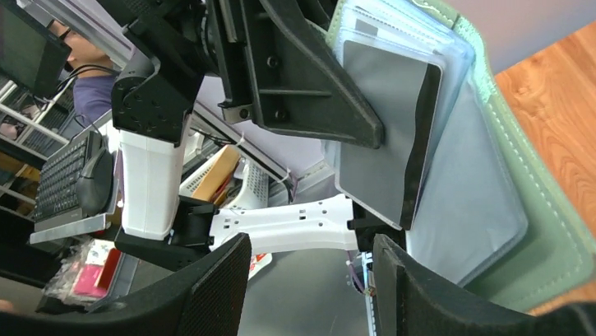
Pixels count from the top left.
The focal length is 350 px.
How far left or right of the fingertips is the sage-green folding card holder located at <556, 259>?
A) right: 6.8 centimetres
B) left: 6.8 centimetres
A
